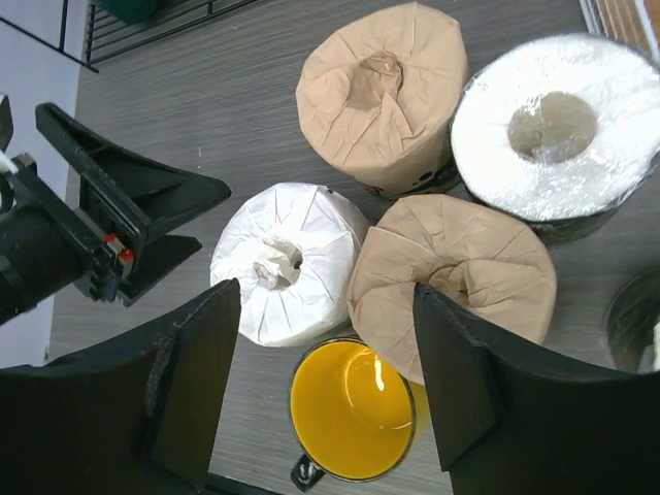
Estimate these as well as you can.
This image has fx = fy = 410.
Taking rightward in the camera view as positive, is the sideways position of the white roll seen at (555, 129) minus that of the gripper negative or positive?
positive
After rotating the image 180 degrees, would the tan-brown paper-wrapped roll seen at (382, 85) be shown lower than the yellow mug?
yes
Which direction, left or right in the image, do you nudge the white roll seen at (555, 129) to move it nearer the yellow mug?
left
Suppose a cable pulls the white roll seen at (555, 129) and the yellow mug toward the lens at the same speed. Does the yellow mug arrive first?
no
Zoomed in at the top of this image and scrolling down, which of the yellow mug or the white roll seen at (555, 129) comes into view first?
the white roll
